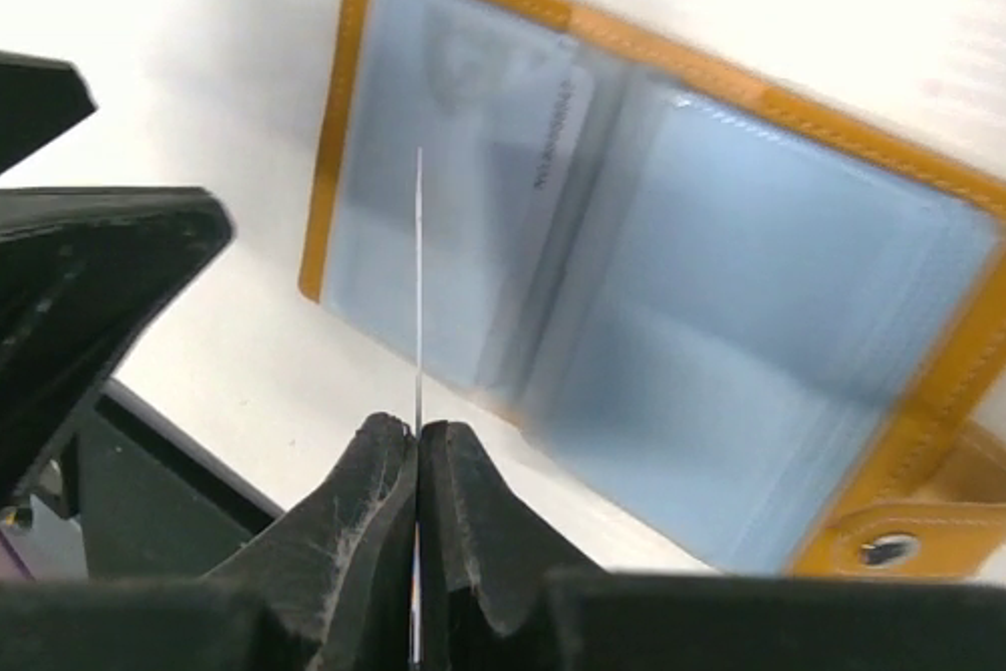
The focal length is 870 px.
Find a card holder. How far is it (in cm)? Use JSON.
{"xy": [737, 296], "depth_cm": 17.8}
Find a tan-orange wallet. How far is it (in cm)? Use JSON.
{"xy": [938, 495], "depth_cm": 16.5}
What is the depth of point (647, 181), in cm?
17.9
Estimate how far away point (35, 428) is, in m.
0.162
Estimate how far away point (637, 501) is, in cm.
21.3
